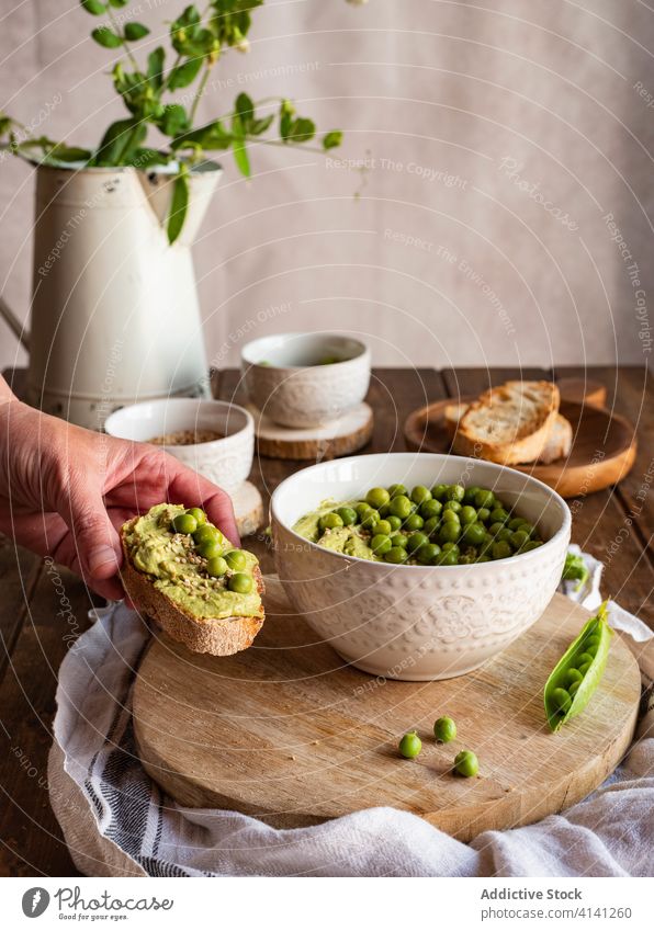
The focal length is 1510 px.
What's the real length of the white bowl with seeds @ (193,435), longest dimension? Answer in a sentence.
=> The longest visible dimension of the white bowl with seeds @ (193,435) is 3.8 inches.
Tell me the distance from the viewpoint to the slice of bread @ (185,621). Answer in a sentence.
=> The distance between the lens and the slice of bread @ (185,621) is 29.7 inches.
For a two-finger grasp, how wide is the green pea pod @ (577,679)? Answer in a sentence.
=> To fit around the green pea pod @ (577,679), the fingers should spread 0.9 inches.
how wide would u say the toast with green spread @ (192,579) is
Answer in a sentence.
=> The toast with green spread @ (192,579) is approximately 2.2 inches in width.
For the slice of bread @ (185,621), is its width over 5 inches?
=> no
Give me the direct distance from the green pea pod @ (577,679) to the toast with green spread @ (192,579). Answer in a sentence.
=> The distance from the green pea pod @ (577,679) to the toast with green spread @ (192,579) is 7.9 inches.
